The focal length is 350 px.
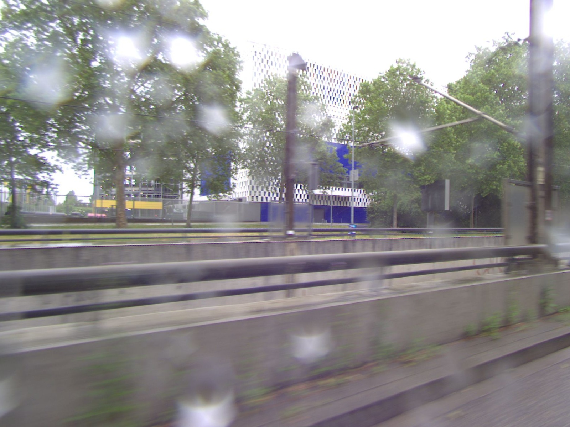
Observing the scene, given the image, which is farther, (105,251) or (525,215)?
(105,251)

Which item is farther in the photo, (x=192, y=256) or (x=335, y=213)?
(x=335, y=213)

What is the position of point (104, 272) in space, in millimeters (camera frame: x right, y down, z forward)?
(-4517, 1431, 9147)

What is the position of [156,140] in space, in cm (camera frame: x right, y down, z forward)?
(-1139, -626, 3229)

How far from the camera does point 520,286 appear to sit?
15.0 feet

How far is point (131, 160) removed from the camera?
30.8 meters

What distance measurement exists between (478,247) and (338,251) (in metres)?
8.83

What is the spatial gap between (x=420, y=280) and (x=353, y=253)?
3.95 m

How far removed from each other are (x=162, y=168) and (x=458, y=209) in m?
41.5

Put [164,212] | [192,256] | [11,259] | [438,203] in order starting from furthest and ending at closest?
[164,212] → [438,203] → [192,256] → [11,259]

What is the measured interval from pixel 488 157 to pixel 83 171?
136 feet

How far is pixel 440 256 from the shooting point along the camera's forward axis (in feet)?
51.0

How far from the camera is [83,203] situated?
143 feet

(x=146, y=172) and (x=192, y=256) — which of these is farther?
(x=146, y=172)

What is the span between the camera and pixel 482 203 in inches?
2316

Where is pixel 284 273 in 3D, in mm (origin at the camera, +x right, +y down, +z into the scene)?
(1, 1921, 11644)

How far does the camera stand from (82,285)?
8949 mm

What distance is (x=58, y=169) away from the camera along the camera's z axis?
117ft

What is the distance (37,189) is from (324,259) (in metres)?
32.5

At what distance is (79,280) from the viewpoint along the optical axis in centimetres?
890

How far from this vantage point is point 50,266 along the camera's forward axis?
28.3ft

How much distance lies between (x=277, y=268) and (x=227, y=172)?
109 feet

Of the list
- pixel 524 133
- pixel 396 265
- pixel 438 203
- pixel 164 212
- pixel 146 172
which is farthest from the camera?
pixel 164 212
